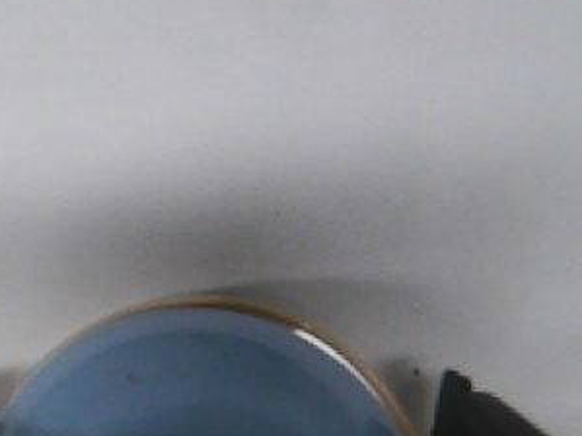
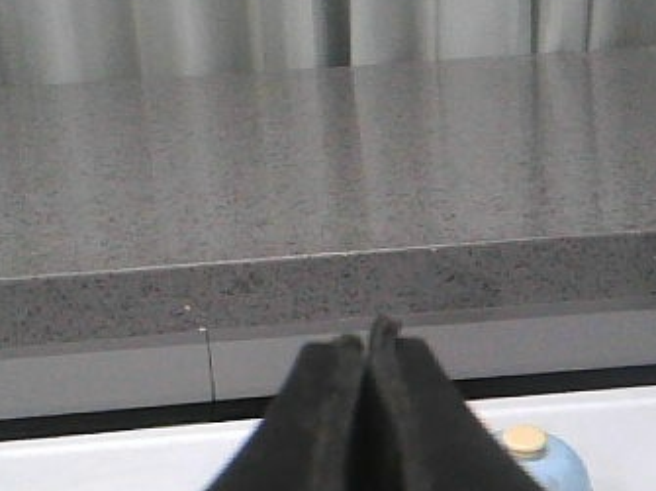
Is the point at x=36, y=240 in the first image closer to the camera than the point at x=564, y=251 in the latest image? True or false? true
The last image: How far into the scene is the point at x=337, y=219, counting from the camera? 56.7cm
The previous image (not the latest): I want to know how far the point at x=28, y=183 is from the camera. 13.4cm
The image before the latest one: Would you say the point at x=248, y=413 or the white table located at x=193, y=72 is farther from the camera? the white table located at x=193, y=72
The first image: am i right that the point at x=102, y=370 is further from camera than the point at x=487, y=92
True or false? false
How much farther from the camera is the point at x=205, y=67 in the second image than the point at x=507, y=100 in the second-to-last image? 93.8cm
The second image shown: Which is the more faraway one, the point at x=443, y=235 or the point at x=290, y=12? the point at x=290, y=12
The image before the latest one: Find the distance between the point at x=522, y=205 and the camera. 14.3cm
